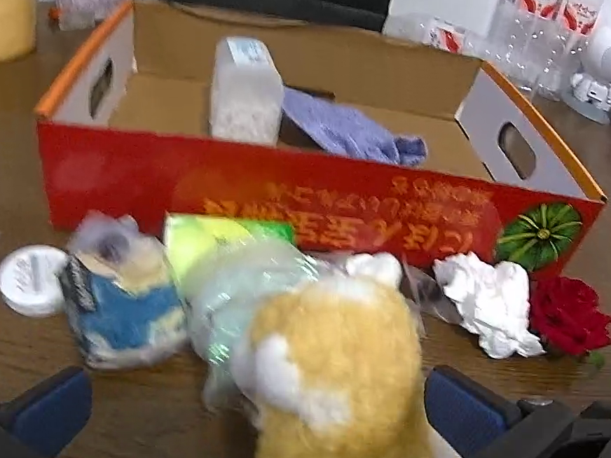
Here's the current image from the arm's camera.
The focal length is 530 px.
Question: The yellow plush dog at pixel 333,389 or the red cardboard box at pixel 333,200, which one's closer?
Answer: yellow plush dog

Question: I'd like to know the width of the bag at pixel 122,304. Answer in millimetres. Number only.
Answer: 53

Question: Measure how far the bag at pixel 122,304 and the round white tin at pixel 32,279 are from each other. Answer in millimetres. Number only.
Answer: 53

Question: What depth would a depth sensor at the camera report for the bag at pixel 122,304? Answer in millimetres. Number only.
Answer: 227

